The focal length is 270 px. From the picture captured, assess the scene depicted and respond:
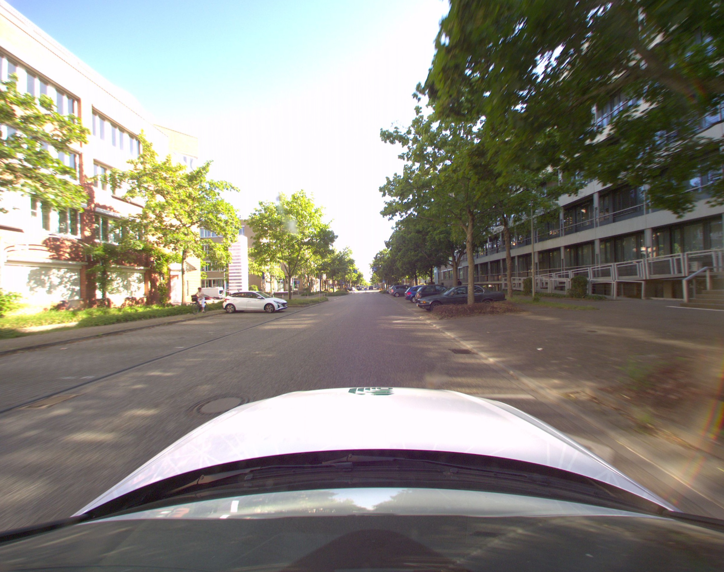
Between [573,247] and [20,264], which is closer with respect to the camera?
[20,264]

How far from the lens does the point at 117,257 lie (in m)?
17.8

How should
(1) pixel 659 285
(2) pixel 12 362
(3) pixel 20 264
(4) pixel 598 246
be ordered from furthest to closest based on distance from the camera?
(4) pixel 598 246 → (1) pixel 659 285 → (3) pixel 20 264 → (2) pixel 12 362

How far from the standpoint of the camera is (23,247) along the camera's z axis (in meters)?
13.1

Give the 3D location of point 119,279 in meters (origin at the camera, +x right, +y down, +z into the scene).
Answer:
(-17.65, -0.36, 19.28)

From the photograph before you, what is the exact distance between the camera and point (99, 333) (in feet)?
31.7

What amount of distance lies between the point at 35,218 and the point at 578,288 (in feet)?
104

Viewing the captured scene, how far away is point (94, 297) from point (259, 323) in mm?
13187

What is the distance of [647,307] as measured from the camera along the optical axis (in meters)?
11.1

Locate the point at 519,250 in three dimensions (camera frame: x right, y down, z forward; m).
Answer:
(17.72, -3.87, 31.38)

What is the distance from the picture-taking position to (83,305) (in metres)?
16.6

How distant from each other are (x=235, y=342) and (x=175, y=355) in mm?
1649

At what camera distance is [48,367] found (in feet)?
19.1

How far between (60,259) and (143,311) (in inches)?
207

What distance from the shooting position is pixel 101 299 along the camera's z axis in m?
17.8

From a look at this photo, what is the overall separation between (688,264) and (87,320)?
103 ft

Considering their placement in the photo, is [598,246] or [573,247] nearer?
[598,246]

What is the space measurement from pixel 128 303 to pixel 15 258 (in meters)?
6.91

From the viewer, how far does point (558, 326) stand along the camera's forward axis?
8141 mm

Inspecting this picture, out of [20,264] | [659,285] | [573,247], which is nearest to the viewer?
[20,264]

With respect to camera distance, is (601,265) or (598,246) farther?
(598,246)

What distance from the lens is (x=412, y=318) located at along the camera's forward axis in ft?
42.3

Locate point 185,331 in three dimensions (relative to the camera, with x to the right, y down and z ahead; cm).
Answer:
(-708, 181, 1054)
